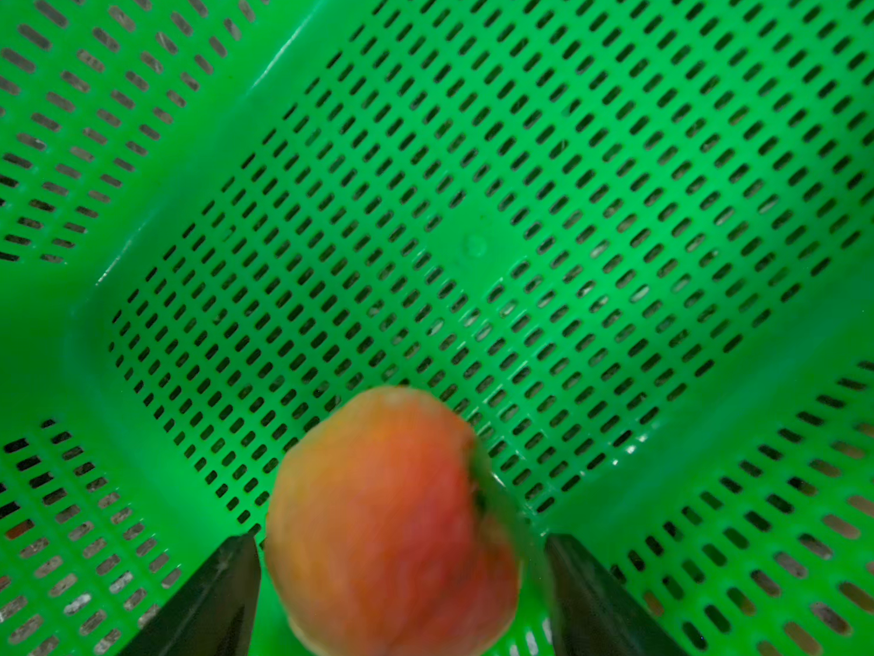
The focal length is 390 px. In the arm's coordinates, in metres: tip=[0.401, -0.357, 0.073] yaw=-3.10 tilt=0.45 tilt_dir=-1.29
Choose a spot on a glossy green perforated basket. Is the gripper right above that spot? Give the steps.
Glossy green perforated basket: pixel (599, 209)
Where the gripper would land: (399, 551)
Error right in the image ≈ 0.063 m
Error up in the image ≈ 0.086 m
Image right, in the arm's axes = (cos(yaw), sin(yaw)) = (cos(-3.10), sin(-3.10)) = (-0.999, -0.042)
Image up, in the arm's axes = (-sin(yaw), cos(yaw)) = (0.042, -0.999)
Move = error right * image right + error up * image up = 0.063 * (-0.999, -0.042) + 0.086 * (0.042, -0.999) = (-0.059, -0.089) m
New position = tip + move = (0.401, -0.357) + (-0.059, -0.089) = (0.342, -0.446) m
Length of the move = sqrt((-0.059)^2 + (-0.089)^2) = 0.107 m
Lined up (within 0.02 m)? 0.107 >= 0.02, so no
